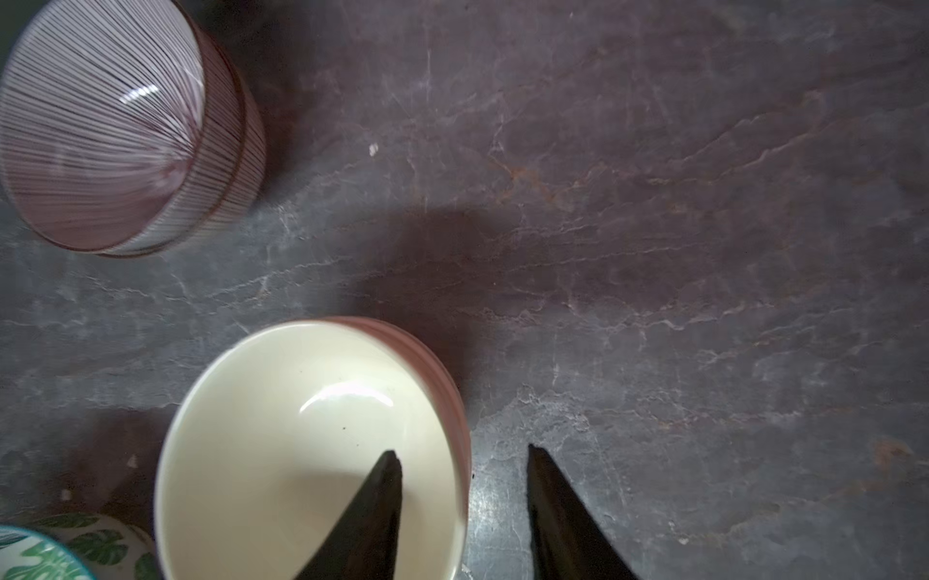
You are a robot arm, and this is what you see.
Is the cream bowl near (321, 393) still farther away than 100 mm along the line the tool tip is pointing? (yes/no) No.
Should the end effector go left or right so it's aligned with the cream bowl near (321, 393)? Left.
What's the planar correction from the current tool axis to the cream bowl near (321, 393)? Left: 70 mm, then down: 31 mm.
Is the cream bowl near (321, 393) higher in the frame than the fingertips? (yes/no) Yes.
